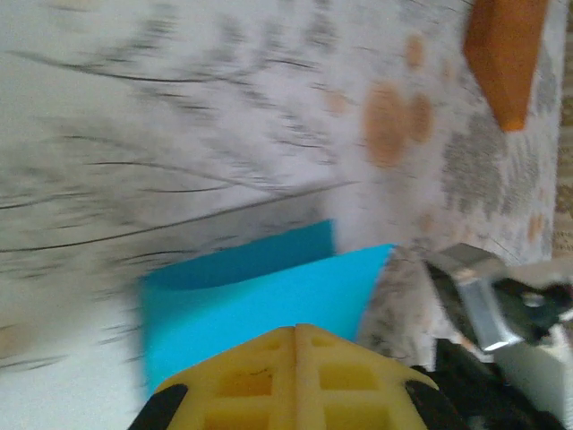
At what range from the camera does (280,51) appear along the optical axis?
0.136m

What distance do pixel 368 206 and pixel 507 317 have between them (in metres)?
0.080

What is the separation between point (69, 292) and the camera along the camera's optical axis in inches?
3.65

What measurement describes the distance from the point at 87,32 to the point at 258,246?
8.6cm

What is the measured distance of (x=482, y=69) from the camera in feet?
0.867

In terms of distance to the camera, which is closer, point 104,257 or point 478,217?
point 104,257

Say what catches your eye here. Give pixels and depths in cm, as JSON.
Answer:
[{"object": "paper", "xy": [260, 291], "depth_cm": 13.6}]

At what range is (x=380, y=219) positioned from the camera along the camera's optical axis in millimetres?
195

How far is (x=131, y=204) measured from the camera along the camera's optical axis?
0.102m

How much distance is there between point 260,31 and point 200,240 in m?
0.080

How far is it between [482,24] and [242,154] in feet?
0.757

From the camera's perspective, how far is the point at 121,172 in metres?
0.099

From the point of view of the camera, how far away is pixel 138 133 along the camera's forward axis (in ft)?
0.333

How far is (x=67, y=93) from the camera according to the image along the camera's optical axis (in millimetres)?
89

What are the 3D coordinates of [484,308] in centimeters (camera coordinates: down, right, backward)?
(3.9, 8.3, -14.7)

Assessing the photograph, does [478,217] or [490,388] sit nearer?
[490,388]

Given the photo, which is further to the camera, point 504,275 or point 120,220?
point 504,275

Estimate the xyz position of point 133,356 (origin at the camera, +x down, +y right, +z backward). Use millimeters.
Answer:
(43, -48, -106)
